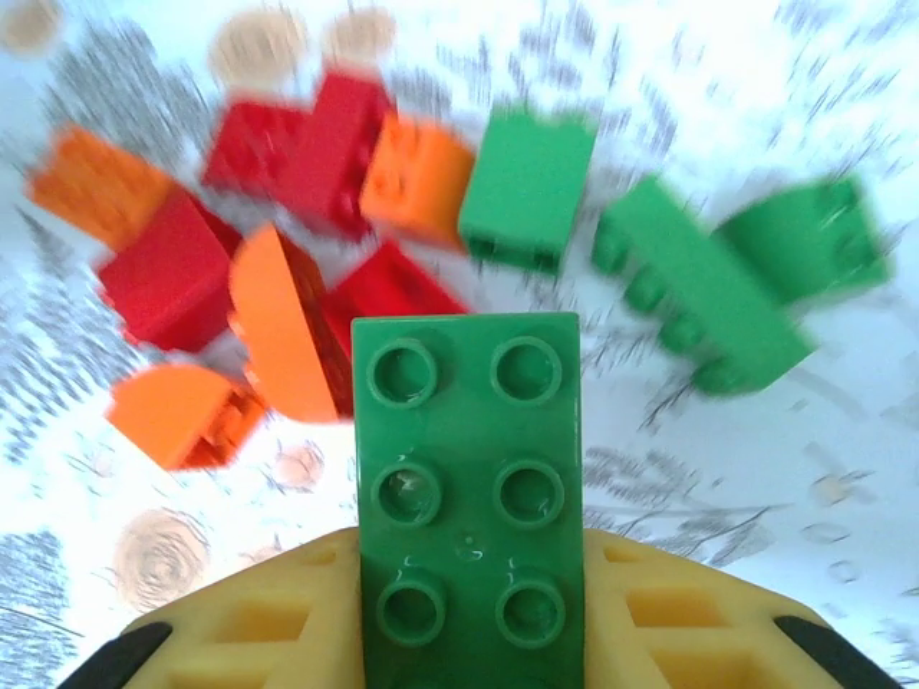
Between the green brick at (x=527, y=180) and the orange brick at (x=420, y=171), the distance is 3.2 centimetres.
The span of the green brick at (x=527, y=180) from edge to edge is 3.2 centimetres.
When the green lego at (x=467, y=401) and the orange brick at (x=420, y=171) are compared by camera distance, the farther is the orange brick.
